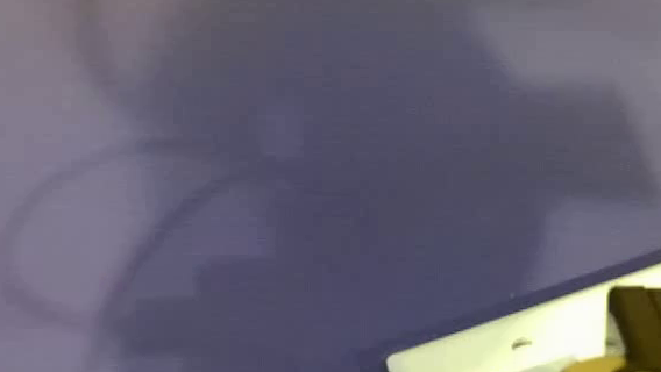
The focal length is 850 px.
pixel (x=356, y=255) z-depth	321 mm
lens-to-pixel (x=173, y=303) distance	321 mm
pixel (x=213, y=151) z distance from camera	371 mm
spatial distance pixel (x=55, y=70) to pixel (x=173, y=303)	151 mm
pixel (x=52, y=99) z-depth	407 mm
